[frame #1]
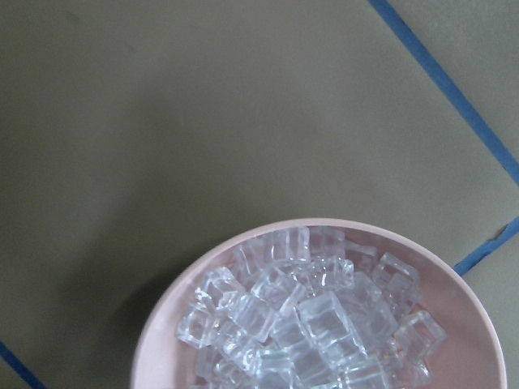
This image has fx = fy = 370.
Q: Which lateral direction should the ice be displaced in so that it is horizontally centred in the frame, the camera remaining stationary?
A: left
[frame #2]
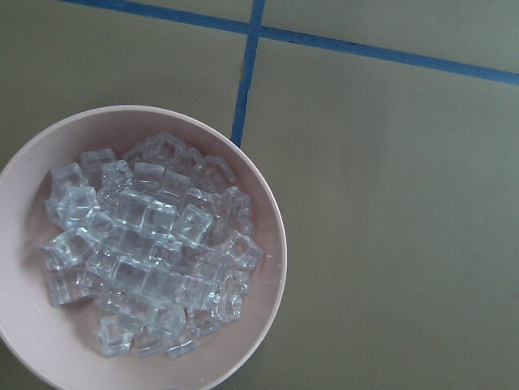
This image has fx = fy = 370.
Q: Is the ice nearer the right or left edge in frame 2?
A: left
